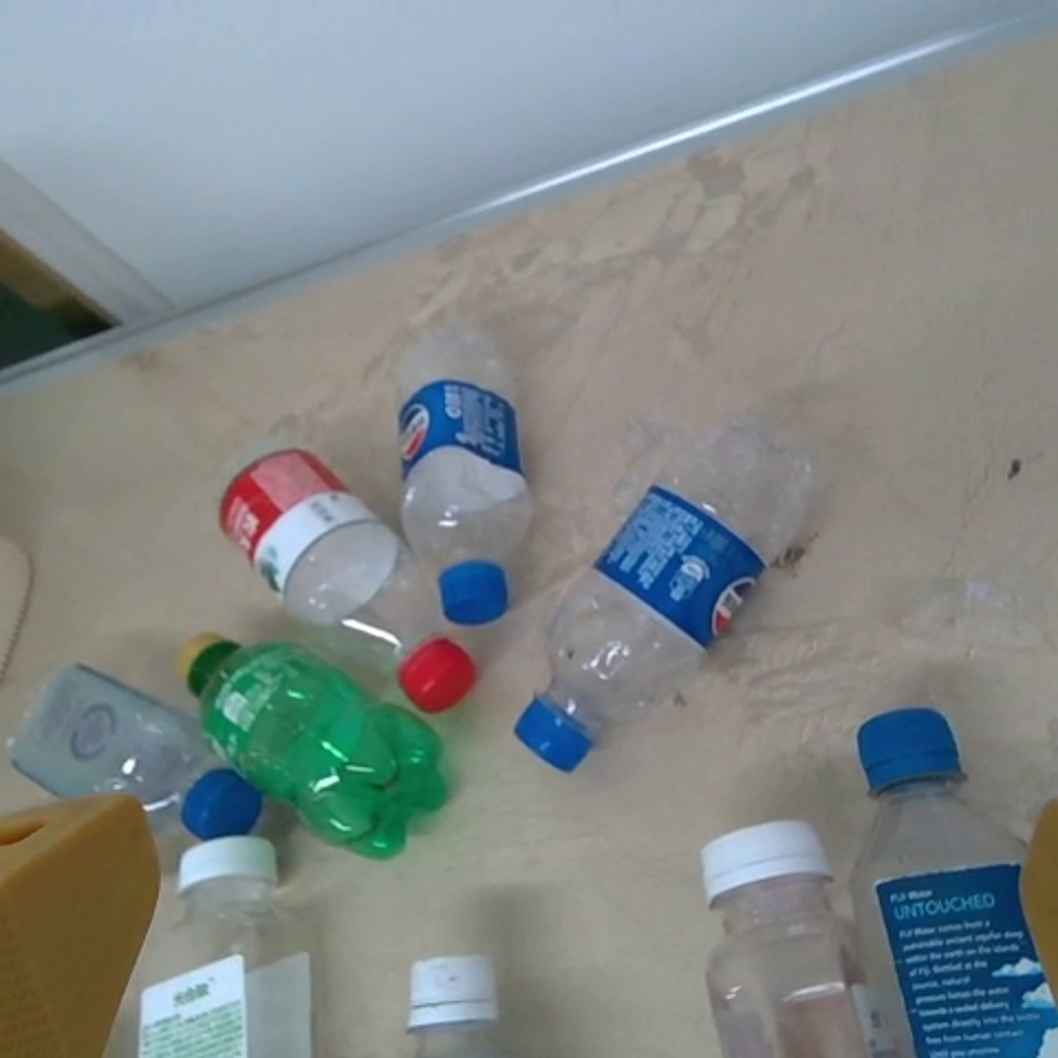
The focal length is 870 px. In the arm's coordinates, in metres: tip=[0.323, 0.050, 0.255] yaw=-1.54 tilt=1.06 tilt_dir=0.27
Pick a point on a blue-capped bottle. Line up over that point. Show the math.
Blue-capped bottle: pixel (666, 585)
Going straight down, the gripper lands at: (858, 967)
Offset right in the image ≈ -0.050 m
Offset up in the image ≈ 0.129 m
Image right, in the arm's axes = (cos(yaw), sin(yaw)) = (cos(-1.54), sin(-1.54)) = (0.031, -1.000)
Image up, in the arm's axes = (-sin(yaw), cos(yaw)) = (1.000, 0.031)
Move = offset right × image right + offset up × image up = -0.050 × (0.031, -1.000) + 0.129 × (1.000, 0.031) = (0.127, 0.054) m
New position = tip + move = (0.323, 0.050) + (0.127, 0.054) = (0.450, 0.104) m
Distance to move = √(0.127² + 0.054²) = 0.138 m
Lined up before the move (within 0.02 m)? 0.138 ≥ 0.02, so no
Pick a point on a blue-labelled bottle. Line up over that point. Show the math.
Blue-labelled bottle: pixel (955, 975)
Going straight down, the gripper lands at: (858, 967)
Offset right in the image ≈ 0.026 m
Offset up in the image ≈ -0.003 m
Image right, in the arm's axes = (cos(yaw), sin(yaw)) = (cos(-1.54), sin(-1.54)) = (0.031, -1.000)
Image up, in the arm's axes = (-sin(yaw), cos(yaw)) = (1.000, 0.031)
Move = offset right × image right + offset up × image up = 0.026 × (0.031, -1.000) + (-0.003) × (1.000, 0.031) = (-0.002, -0.026) m
New position = tip + move = (0.323, 0.050) + (-0.002, -0.026) = (0.321, 0.024) m
Distance to move = √((-0.002)² + (-0.026)²) = 0.026 m
Lined up before the move (within 0.02 m)? 0.026 ≥ 0.02, so no
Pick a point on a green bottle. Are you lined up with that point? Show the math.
Green bottle: pixel (325, 748)
Going straight down, the gripper lands at: (858, 967)
Offset right in the image ≈ -0.199 m
Offset up in the image ≈ 0.084 m
Image right, in the arm's axes = (cos(yaw), sin(yaw)) = (cos(-1.54), sin(-1.54)) = (0.031, -1.000)
Image up, in the arm's axes = (-sin(yaw), cos(yaw)) = (1.000, 0.031)
Move = offset right × image right + offset up × image up = -0.199 × (0.031, -1.000) + 0.084 × (1.000, 0.031) = (0.078, 0.202) m
New position = tip + move = (0.323, 0.050) + (0.078, 0.202) = (0.401, 0.252) m
Distance to move = √(0.078² + 0.202²) = 0.217 m
Lined up (within 0.02 m)? 0.217 ≥ 0.02, so no
